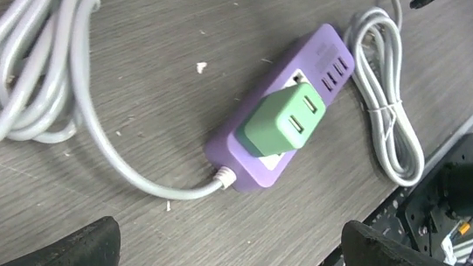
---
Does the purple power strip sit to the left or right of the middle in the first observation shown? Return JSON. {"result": "right"}
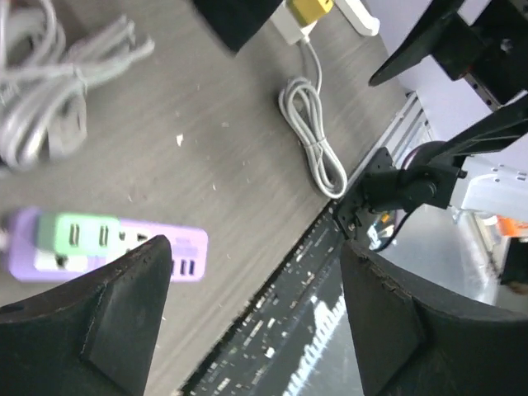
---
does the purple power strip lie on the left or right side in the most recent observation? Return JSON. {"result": "left"}
